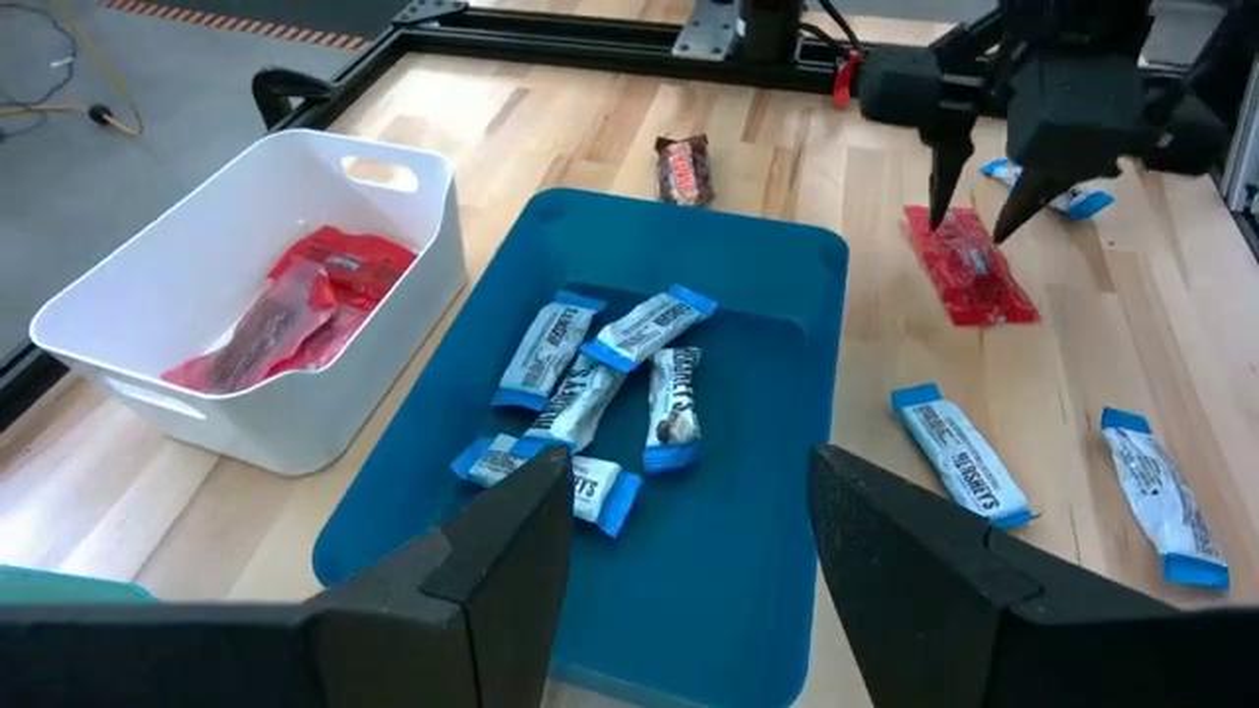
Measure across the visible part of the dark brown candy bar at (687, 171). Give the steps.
Actual span ≈ 4.0 cm
Edge pixels: (657, 174), (709, 169)
Span in pixels = √((709 - 657)² + (174 - 169)²) = 52 px
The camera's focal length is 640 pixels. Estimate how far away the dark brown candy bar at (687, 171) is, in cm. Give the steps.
Depth = focal length · actual span / span in pixels = 640 · 4.0 / 52 = 49.2 cm
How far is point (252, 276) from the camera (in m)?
0.408
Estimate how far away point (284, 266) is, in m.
0.415
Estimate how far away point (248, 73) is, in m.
2.464
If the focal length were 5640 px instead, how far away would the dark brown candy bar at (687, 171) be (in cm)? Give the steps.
Depth = focal length · actual span / span in pixels = 5640 · 4.0 / 52 = 433.8 cm
